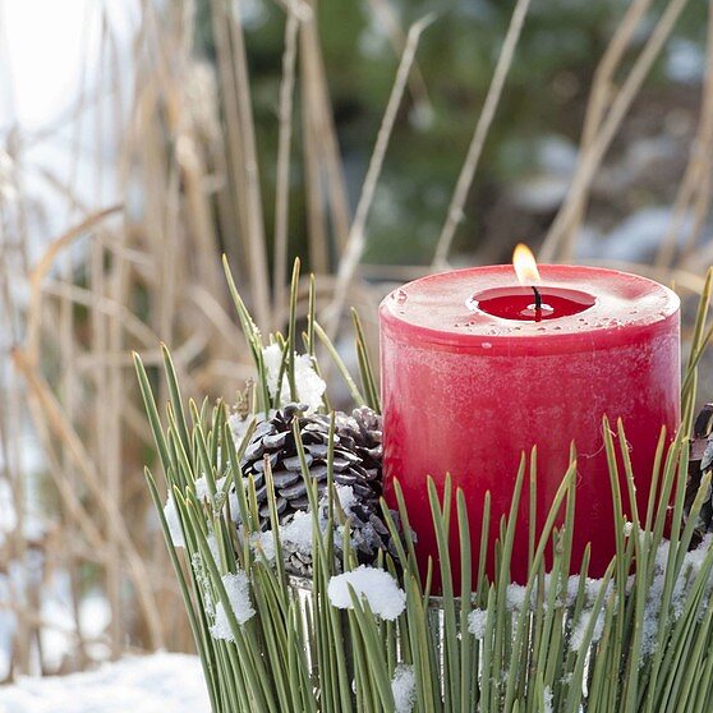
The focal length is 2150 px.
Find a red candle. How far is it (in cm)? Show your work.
Pixel: (527, 391)
Endpoints: (386, 429), (679, 345)
Apparent span = √((679 - 386)² + (429 - 345)²) = 305 px
True span ≈ 9.8 cm
Depth = focal length × true span / apparent span = 2150 × 9.8 / 305 = 69.1 cm
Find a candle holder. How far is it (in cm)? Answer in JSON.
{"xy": [510, 709], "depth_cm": 66.5}
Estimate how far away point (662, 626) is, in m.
0.663
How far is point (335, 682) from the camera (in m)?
0.680
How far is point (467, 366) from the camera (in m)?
0.679
